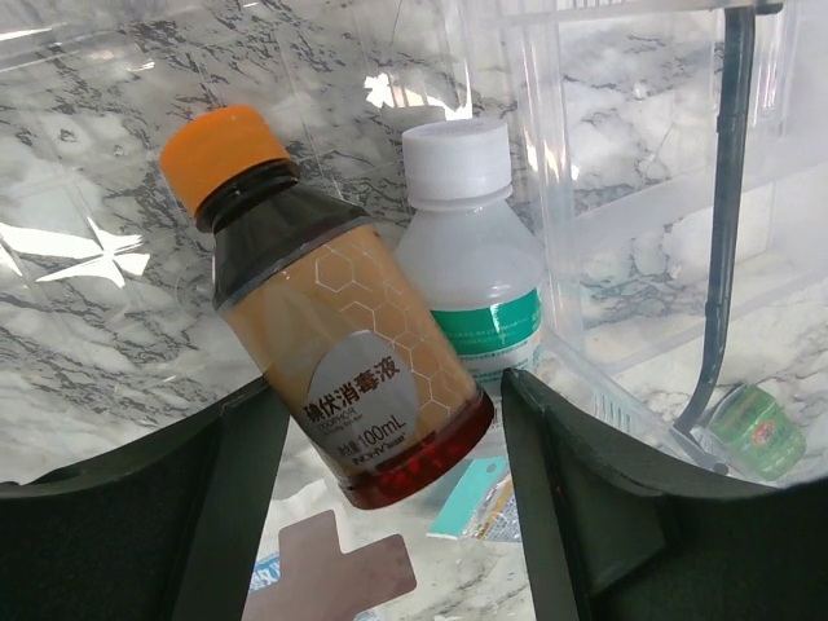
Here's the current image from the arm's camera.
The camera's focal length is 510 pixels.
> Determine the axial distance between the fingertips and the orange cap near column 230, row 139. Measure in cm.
2.3 centimetres.
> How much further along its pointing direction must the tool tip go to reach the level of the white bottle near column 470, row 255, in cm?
It's 1.9 centimetres.
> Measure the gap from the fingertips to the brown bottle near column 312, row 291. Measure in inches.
Distance is 1.9 inches.
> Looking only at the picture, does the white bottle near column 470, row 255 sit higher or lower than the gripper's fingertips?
The white bottle near column 470, row 255 is higher in the picture.
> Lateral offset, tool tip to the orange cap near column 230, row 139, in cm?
My estimate is 3.5 centimetres left.
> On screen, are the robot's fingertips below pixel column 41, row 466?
No.
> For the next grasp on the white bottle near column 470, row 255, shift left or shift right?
Going by the photo, right.
